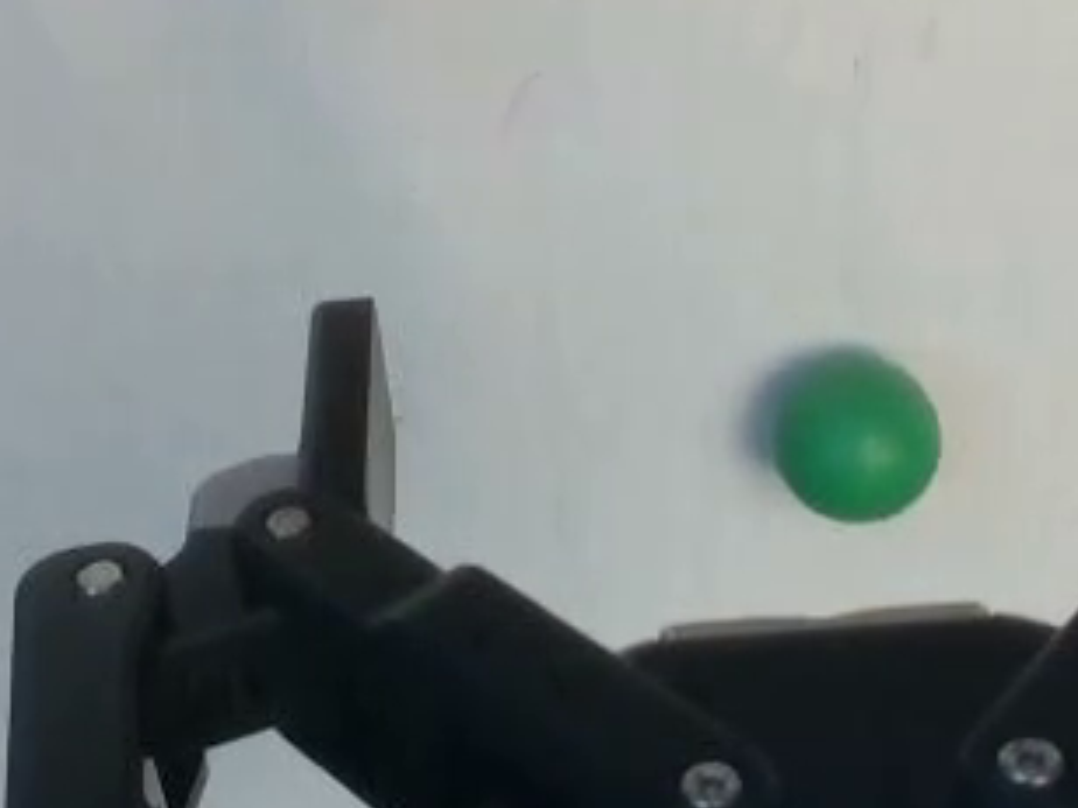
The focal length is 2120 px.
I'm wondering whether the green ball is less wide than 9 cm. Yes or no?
Yes.
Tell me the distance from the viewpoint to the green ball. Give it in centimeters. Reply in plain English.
Close to 54.3 cm.
